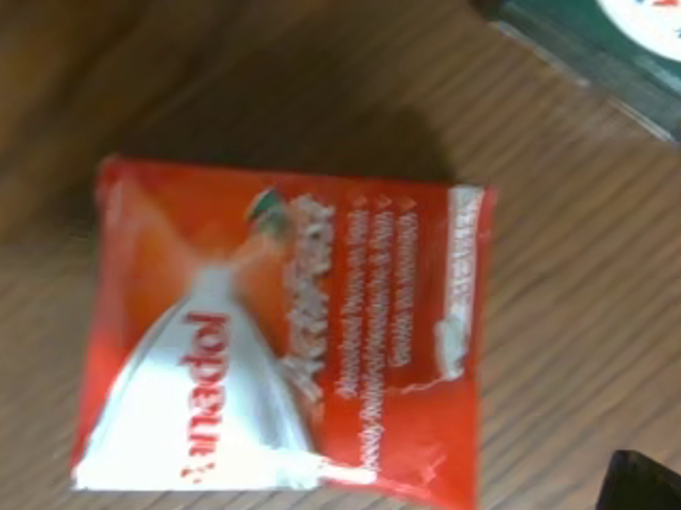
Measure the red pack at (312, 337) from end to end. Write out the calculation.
True span: about 7.8 cm
Opposite edges: (95, 323), (475, 349)
Span in the image = sqrt((475 - 95)^2 + (349 - 323)^2) = 381 px
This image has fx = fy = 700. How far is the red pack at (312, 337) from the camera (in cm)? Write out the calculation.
Depth = focal length * true span / span in the image = 700 * 7.8 / 381 = 14.3 cm
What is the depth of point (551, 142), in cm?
17.1
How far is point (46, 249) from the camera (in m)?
0.177
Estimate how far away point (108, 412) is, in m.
0.142
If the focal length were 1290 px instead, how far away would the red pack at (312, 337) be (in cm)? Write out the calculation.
Depth = focal length * true span / span in the image = 1290 * 7.8 / 381 = 26.4 cm
